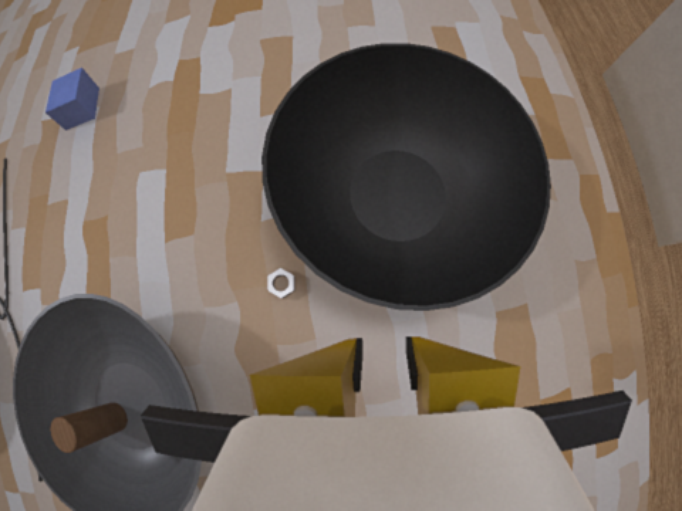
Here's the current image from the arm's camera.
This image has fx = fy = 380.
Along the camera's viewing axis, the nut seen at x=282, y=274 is 28.2cm out.
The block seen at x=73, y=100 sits 28.0cm from the camera.
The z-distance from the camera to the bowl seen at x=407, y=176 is 30.3cm.
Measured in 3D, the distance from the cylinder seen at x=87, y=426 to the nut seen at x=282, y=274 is 18.8cm.
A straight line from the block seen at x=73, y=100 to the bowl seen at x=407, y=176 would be 32.6cm long.
